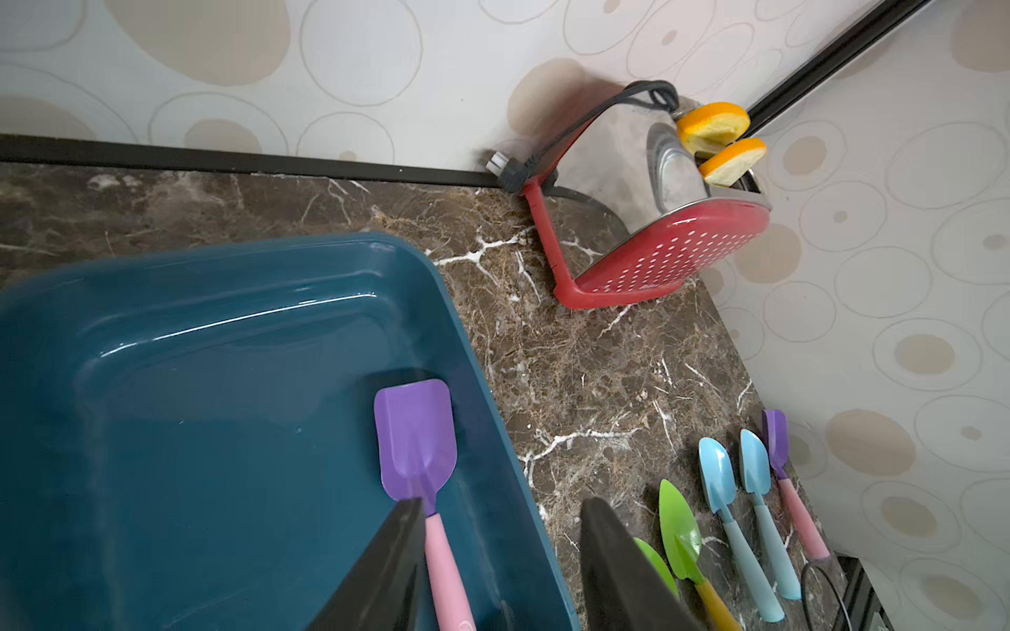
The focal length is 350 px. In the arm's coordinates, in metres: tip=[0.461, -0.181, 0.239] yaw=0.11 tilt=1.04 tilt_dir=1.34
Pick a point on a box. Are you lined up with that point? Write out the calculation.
Box: at (164, 355)
Where the gripper would land if it went straight down: (356, 514)
Error right in the picture ~ -0.142 m
Error up in the picture ~ 0.090 m
Picture right, in the arm's axes = (cos(yaw), sin(yaw)) = (cos(0.11), sin(0.11)) = (0.994, 0.110)
Picture up, in the arm's axes = (-sin(yaw), cos(yaw)) = (-0.110, 0.994)
Move = error right * picture right + error up * picture up = -0.142 * (0.994, 0.110) + 0.090 * (-0.110, 0.994) = (-0.151, 0.074) m
Target = tip + move = (0.461, -0.181) + (-0.151, 0.074) = (0.310, -0.107) m
Length of the move = sqrt((-0.151)**2 + 0.074**2) = 0.168 m
Lined up (within 0.02 m)? 0.168 >= 0.02, so no
